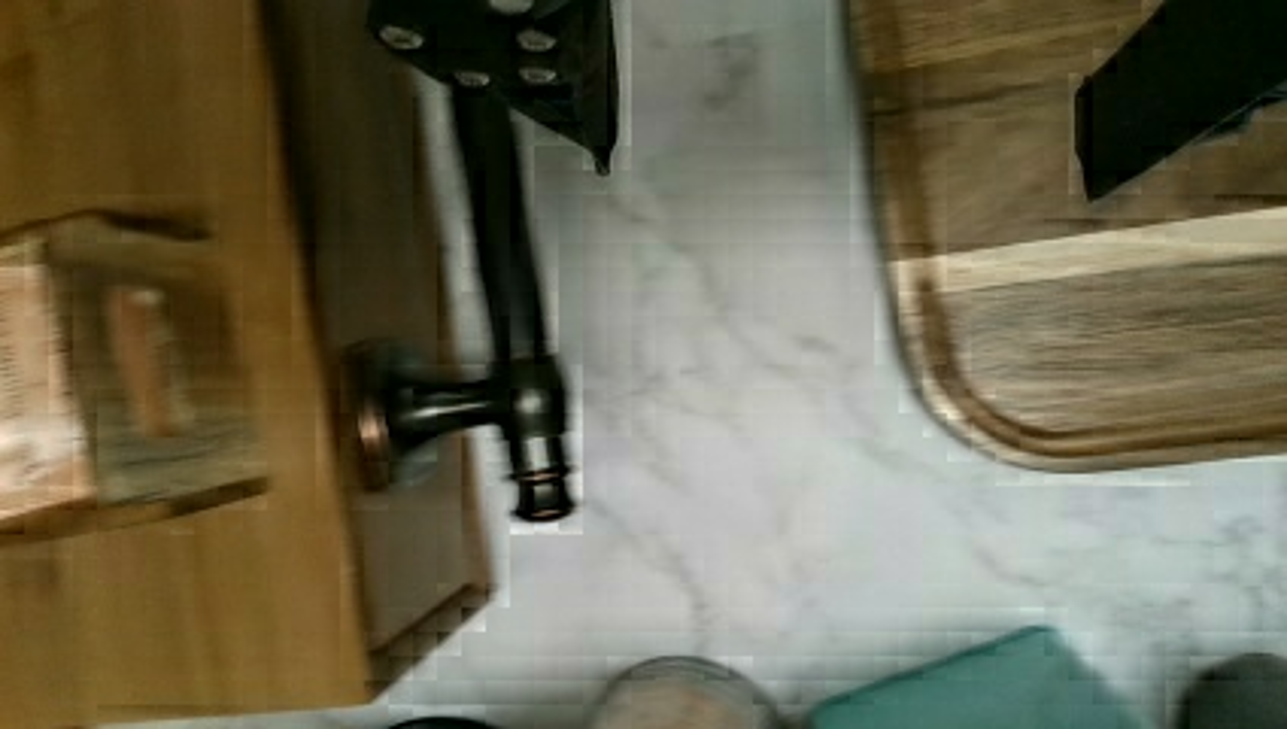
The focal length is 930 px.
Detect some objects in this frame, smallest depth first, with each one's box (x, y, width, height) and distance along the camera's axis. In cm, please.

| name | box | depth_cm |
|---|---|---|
| small wooden box | [0, 216, 267, 319] | 22.9 |
| wooden cutting board | [850, 0, 437, 471] | 35.9 |

